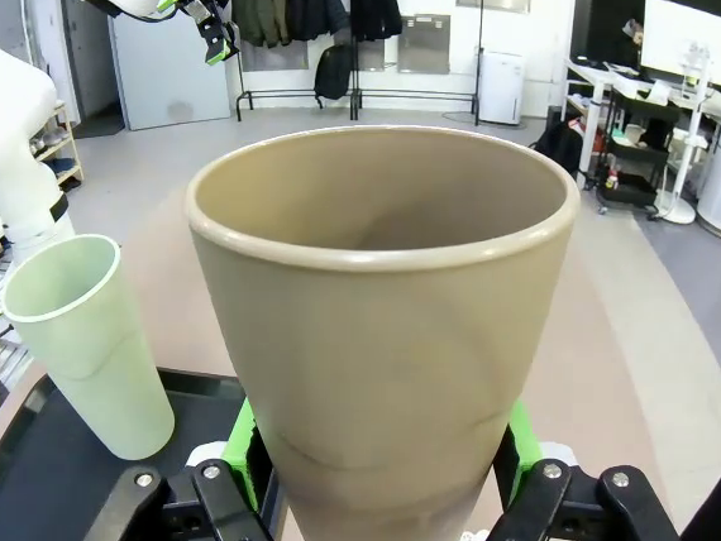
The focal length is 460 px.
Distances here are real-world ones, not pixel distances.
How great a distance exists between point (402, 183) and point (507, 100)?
3.794 metres

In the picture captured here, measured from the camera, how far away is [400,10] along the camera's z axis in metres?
3.262

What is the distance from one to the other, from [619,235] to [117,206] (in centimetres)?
290.1

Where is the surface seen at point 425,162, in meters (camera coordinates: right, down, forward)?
(0.017, -0.029, 0.119)

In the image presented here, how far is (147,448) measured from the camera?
0.305 meters

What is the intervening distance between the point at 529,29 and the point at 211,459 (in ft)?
13.088

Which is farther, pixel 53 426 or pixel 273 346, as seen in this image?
pixel 53 426

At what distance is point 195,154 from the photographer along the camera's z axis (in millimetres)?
3116

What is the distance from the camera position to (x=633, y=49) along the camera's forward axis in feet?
9.944

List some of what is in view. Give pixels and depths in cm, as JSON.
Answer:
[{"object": "brown cup", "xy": [383, 339], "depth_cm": 6.5}]

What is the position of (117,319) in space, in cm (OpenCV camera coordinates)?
(-14.4, 2.8, 24.4)

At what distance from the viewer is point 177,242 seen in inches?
22.10

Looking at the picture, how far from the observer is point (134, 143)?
11.352 ft

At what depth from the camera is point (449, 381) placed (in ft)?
0.238

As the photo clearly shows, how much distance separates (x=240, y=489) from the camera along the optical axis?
98 millimetres

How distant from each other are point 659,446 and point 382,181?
59.88 inches

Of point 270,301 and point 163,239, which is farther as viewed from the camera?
point 163,239

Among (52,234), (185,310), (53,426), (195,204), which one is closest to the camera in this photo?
(195,204)
